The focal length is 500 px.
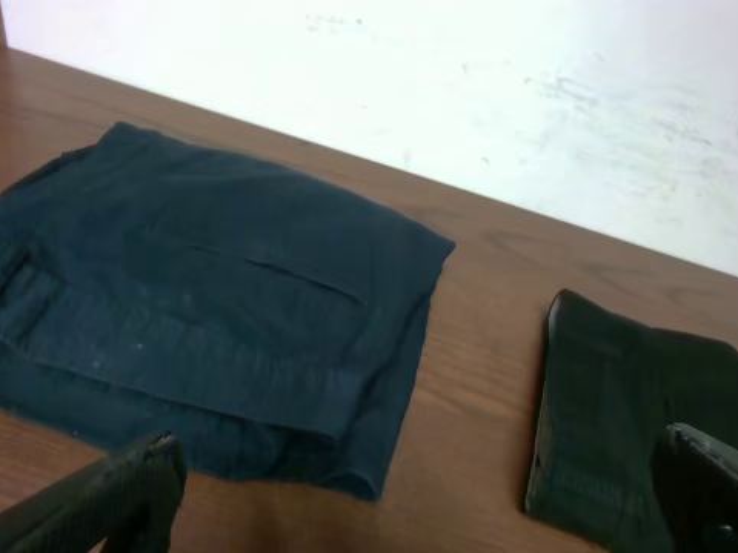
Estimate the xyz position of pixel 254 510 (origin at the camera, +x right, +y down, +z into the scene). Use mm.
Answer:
(-53, 109, 237)

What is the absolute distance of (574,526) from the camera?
0.252 metres

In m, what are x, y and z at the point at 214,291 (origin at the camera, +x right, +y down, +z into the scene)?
(-0.085, 0.008, 0.289)

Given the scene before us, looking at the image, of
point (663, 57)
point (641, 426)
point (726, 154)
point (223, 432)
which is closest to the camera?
point (223, 432)

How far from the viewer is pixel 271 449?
244 mm

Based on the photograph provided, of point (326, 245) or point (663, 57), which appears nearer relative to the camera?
point (326, 245)

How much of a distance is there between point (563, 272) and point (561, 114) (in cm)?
17.6

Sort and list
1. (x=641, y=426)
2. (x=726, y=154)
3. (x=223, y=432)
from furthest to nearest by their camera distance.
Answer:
(x=726, y=154), (x=641, y=426), (x=223, y=432)

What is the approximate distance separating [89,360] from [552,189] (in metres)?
0.489

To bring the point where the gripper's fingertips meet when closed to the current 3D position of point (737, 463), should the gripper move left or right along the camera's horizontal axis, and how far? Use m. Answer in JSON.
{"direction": "right", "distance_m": 0.048}

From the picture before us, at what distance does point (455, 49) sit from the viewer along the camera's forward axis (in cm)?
51.1

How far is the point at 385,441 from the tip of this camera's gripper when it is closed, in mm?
190

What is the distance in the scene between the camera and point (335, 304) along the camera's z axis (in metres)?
0.307

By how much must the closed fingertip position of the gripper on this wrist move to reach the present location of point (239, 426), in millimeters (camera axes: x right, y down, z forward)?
(-70, 37, 149)

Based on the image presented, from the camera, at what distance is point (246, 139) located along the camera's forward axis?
0.571m

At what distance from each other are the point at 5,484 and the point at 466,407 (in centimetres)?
23.4

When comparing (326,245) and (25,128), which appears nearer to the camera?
(326,245)

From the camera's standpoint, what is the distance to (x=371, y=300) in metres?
0.319

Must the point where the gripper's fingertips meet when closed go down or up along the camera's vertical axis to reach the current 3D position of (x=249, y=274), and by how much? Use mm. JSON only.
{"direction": "up", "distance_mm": 35}

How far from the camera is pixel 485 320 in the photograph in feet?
1.298

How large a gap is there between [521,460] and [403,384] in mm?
85

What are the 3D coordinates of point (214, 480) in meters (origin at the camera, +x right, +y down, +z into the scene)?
(-0.073, 0.097, 0.244)

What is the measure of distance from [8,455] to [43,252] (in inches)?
3.92

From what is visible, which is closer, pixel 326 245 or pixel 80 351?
pixel 80 351

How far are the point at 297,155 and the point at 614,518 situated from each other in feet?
1.503

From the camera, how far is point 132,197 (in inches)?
12.69

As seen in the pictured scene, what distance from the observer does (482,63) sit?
1.680 ft
